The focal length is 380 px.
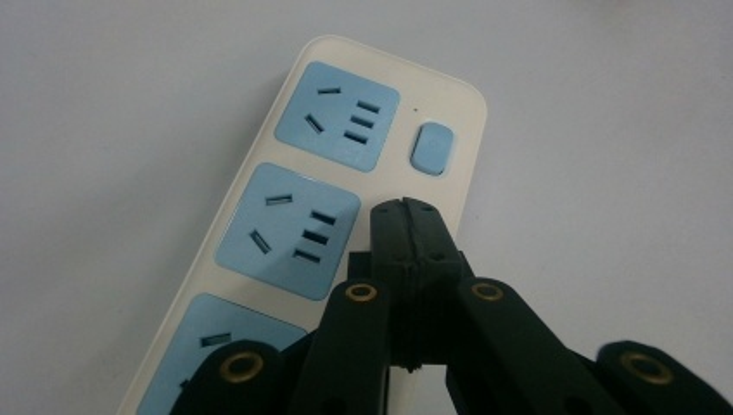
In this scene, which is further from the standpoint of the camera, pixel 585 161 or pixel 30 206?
pixel 585 161

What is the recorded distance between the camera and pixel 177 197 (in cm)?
14.2

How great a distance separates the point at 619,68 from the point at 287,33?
16.3cm

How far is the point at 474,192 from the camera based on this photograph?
6.14 inches

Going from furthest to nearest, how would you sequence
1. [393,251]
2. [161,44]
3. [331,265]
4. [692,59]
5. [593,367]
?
[692,59] → [161,44] → [331,265] → [393,251] → [593,367]

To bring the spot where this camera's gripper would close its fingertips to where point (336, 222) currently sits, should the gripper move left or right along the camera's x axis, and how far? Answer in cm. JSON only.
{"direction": "left", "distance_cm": 1.9}

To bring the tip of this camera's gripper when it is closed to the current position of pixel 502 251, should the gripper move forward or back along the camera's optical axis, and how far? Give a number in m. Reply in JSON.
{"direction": "forward", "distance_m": 0.036}

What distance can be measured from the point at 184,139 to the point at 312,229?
75mm

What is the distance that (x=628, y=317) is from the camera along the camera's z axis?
0.147 metres

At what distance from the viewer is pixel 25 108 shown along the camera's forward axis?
146mm

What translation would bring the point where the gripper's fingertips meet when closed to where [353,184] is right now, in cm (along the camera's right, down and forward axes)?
(-1.4, -1.5, 0.6)

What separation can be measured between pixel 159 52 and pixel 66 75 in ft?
0.121

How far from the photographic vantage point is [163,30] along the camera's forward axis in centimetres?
16.4

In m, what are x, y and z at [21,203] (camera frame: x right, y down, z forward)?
(-0.125, -0.002, 0.135)

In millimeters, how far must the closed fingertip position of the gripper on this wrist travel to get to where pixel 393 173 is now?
20

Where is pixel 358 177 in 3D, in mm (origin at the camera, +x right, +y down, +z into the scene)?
(-3, -10, 120)

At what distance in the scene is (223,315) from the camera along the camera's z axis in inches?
4.01

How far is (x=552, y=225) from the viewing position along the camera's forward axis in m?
0.155

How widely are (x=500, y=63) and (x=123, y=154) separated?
6.63 inches

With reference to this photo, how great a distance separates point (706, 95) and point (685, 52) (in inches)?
1.02

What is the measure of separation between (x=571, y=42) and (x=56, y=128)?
0.233 metres

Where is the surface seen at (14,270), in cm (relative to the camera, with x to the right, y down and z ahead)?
(-12.1, 2.2, 12.8)

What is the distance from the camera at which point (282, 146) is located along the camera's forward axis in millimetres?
119

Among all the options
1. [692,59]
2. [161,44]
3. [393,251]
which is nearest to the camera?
[393,251]

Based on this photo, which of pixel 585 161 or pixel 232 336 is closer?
pixel 232 336

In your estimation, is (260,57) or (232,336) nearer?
(232,336)

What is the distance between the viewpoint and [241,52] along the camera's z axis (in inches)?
6.47
